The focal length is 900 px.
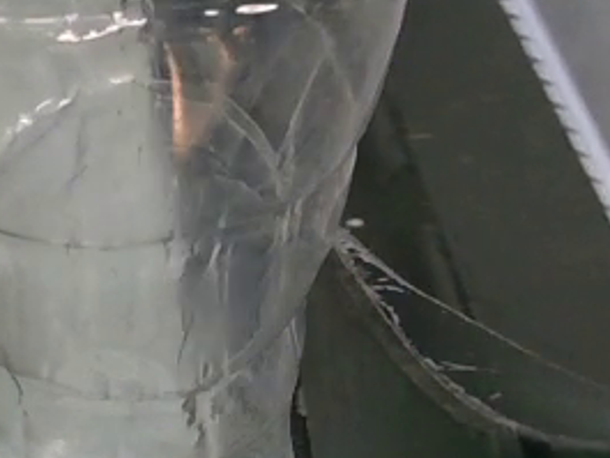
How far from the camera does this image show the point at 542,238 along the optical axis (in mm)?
339

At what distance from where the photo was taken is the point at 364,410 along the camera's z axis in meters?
0.107

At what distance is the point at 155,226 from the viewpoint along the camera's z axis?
0.334ft

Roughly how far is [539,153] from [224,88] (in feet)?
0.893

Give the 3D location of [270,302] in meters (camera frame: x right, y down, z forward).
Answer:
(-0.005, 0.009, 0.117)

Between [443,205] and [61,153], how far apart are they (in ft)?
0.850

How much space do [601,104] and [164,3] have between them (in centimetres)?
29.8

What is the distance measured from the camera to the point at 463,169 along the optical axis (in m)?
0.351

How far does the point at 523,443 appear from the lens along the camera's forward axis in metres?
0.067

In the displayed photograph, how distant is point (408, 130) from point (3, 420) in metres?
0.259

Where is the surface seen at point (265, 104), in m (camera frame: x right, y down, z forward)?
(-0.005, -0.014, 0.102)

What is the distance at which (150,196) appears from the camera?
100 millimetres

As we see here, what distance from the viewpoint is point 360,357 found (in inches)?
4.27

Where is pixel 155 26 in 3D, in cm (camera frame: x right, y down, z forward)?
(-1.6, -2.2, 9.5)

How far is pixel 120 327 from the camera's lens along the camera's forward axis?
10.8 centimetres

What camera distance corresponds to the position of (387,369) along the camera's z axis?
97mm
